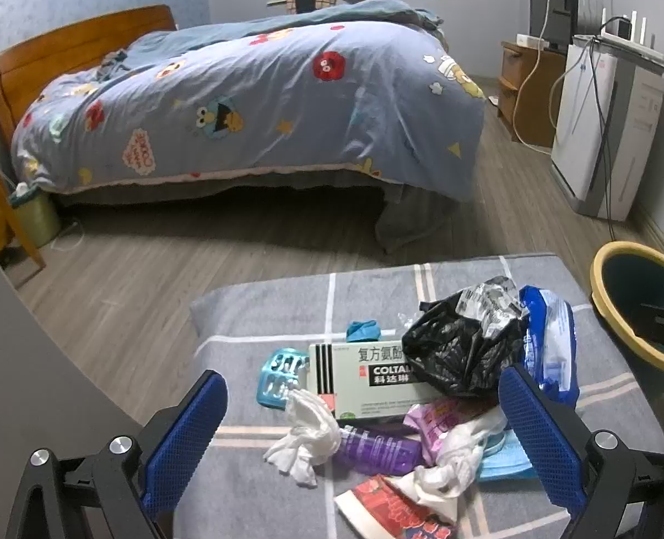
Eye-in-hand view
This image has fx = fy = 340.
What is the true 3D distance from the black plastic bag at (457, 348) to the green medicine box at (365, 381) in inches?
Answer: 3.6
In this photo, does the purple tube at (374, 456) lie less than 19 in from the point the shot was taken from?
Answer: yep
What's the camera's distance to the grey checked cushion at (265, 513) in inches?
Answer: 9.5
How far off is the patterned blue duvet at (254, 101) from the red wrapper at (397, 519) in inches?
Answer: 33.3
